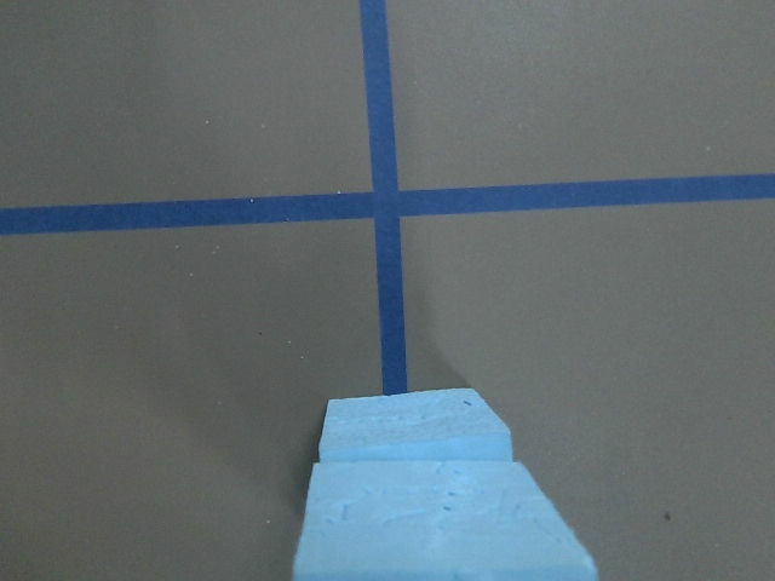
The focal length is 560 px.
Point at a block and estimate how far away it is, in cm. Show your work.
Position in the image: (440, 424)
Edges: (323, 425), (504, 424)
Size in pixels = sqrt((504 - 323)^2 + (425 - 424)^2) = 181 px
Real size: about 5.9 cm
Distance = focal length * real size / size in pixels = 560 * 5.9 / 181 = 18.3 cm
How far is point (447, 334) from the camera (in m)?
0.224
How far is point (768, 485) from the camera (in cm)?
23.6
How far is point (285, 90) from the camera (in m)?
0.213
